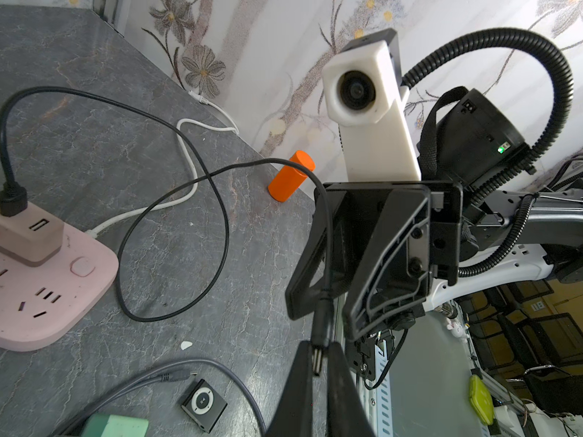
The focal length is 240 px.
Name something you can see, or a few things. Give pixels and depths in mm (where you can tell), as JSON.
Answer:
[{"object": "pink power strip", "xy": [37, 302], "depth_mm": 236}, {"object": "pale charger cube", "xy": [23, 235]}, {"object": "thin black cable", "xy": [227, 227]}]

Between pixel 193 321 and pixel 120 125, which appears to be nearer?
pixel 193 321

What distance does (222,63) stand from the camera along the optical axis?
2.013 ft

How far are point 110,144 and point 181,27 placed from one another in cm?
36.5

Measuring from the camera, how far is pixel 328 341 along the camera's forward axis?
0.102 metres

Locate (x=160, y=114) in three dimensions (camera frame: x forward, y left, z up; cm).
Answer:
(50.1, 24.8, 18.9)

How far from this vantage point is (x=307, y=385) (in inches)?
2.81

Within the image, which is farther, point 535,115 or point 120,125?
point 535,115

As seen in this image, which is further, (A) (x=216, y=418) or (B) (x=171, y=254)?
(B) (x=171, y=254)

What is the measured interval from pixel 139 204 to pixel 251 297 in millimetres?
207

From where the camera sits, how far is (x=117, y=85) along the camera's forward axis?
0.473m

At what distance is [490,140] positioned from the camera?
0.535 feet

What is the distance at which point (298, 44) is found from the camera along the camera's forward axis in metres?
0.554

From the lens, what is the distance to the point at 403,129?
0.417ft

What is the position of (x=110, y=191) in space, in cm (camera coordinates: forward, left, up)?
(36.0, 24.2, 3.5)

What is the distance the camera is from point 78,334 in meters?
0.263

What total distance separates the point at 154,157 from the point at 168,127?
9.1 cm

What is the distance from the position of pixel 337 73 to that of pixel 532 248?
0.399 meters
